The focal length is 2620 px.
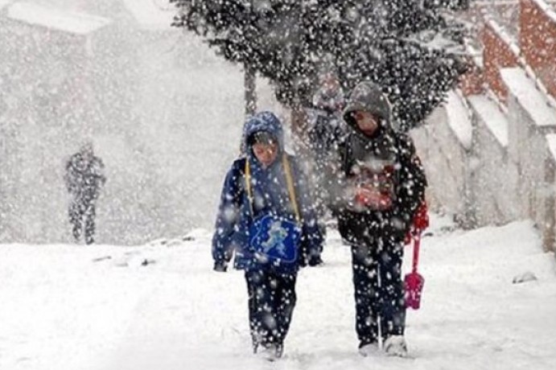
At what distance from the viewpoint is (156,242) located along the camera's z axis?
3584cm

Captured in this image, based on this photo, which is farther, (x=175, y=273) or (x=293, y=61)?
(x=293, y=61)

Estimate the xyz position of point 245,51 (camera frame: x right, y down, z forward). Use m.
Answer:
(-0.41, -1.70, 33.34)

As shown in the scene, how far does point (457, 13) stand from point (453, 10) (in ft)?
9.38

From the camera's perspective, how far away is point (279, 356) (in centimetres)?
1488

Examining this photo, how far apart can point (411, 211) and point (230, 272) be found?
12.1 metres

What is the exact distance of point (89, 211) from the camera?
40.9 metres

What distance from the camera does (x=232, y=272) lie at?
86.2ft

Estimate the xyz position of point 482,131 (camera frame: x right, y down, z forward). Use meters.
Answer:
(2.68, -0.70, 34.38)

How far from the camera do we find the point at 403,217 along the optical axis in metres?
14.3

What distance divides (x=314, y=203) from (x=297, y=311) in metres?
4.79

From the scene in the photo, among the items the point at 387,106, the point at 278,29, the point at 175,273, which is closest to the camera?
the point at 387,106

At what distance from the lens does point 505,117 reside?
32.4 metres

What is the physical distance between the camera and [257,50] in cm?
3322

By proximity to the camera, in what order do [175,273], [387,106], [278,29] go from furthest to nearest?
[278,29] > [175,273] > [387,106]

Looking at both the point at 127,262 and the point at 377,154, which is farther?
the point at 127,262

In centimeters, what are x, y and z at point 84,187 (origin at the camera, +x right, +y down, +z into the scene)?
(-301, 3, 4087)

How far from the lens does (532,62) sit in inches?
1075

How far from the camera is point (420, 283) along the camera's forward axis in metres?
15.4

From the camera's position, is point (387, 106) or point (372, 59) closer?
point (387, 106)

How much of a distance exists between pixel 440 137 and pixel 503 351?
28392 mm

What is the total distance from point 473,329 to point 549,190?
7500 millimetres

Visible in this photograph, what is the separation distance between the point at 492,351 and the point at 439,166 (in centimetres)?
2820
